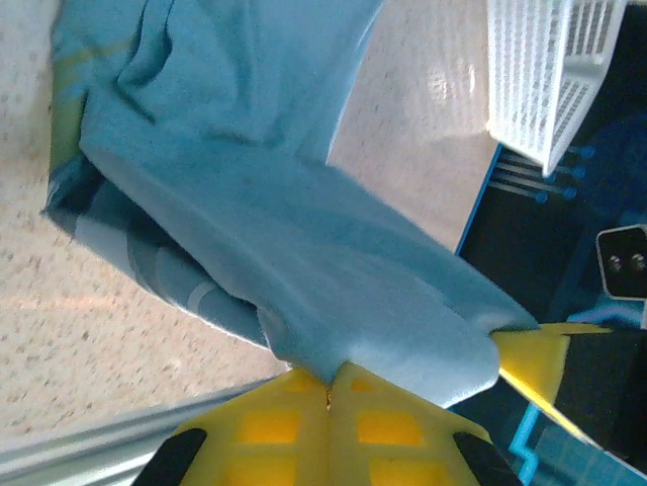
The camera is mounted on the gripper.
Estimate the depth separation of point (500, 140) relative to point (266, 155). [centimeters] Number only.
35
Estimate depth: point (451, 177). [centimeters] Number only.
58
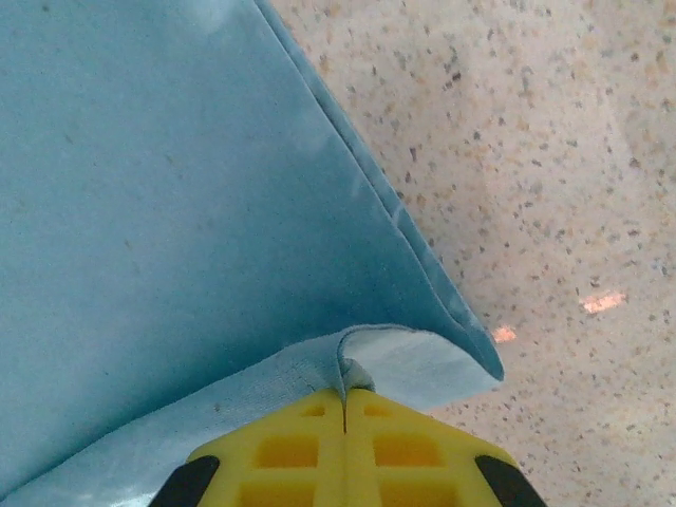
Estimate the depth separation of point (182, 372) relative to point (436, 325). [centimeters] Number only.
4
Estimate depth: point (194, 108). [centimeters] Number only.
15
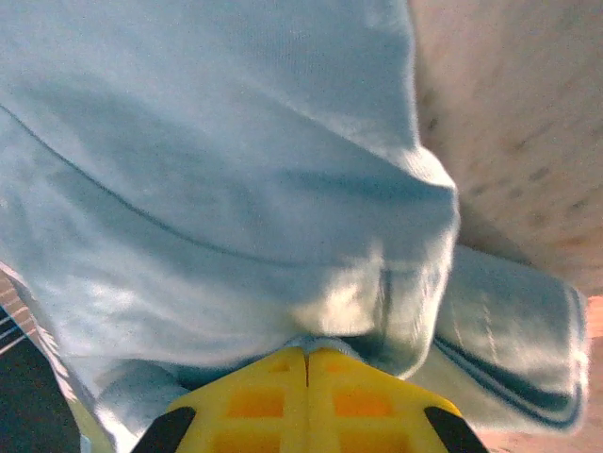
Estimate the depth separation of point (133, 156) relative to point (430, 332). [centimeters] Number only.
2
Estimate depth: point (550, 194). [centimeters] Number only.
6
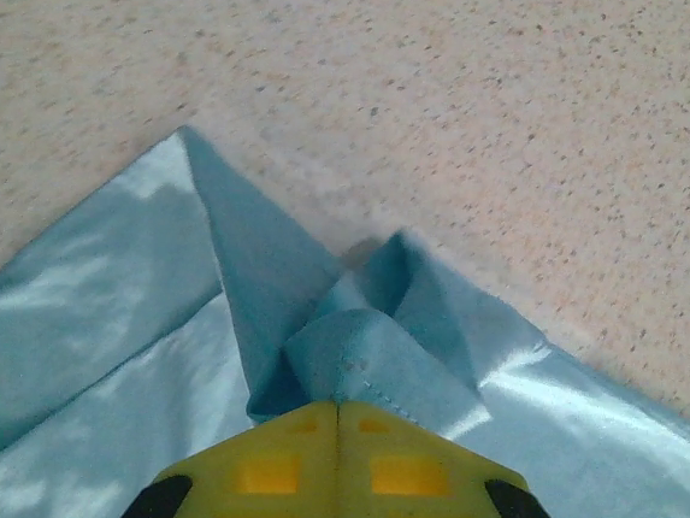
Estimate depth: point (143, 200). [centimeters] Number only.
23
